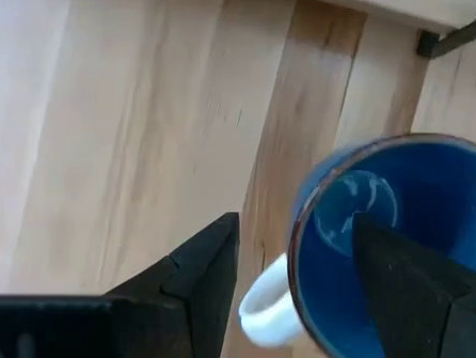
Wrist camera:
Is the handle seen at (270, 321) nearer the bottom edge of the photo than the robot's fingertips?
Yes.
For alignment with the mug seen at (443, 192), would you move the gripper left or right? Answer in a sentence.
The mug seen at (443, 192) is positioned to the gripper's right.
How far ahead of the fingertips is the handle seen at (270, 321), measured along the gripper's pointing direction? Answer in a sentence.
The fingertips would draw even with the handle seen at (270, 321) after a forward move of 1.2 centimeters.
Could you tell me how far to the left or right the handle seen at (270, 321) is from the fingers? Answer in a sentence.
The lateral offset of the handle seen at (270, 321) from the gripper fingertips is 1.0 centimeters left.
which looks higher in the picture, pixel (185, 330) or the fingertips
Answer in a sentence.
The fingertips are higher in the picture.
